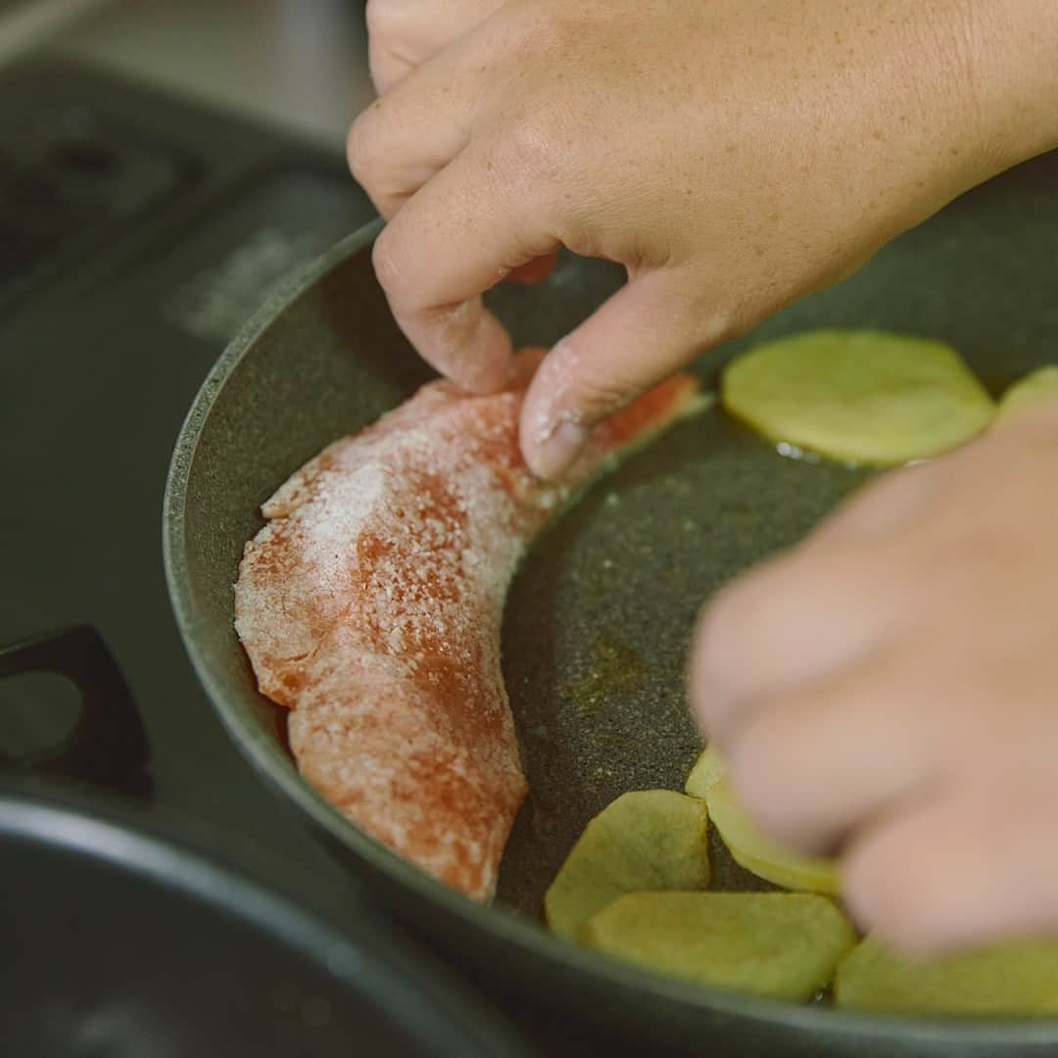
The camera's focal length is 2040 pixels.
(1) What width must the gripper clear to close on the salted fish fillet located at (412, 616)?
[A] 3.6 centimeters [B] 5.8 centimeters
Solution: B
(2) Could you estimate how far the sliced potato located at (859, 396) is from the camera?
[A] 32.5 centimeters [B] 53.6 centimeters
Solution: B
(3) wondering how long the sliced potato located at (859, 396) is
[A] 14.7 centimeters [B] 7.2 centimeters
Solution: B
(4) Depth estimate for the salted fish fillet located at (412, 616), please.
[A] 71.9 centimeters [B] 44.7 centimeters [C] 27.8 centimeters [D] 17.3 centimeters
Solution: B
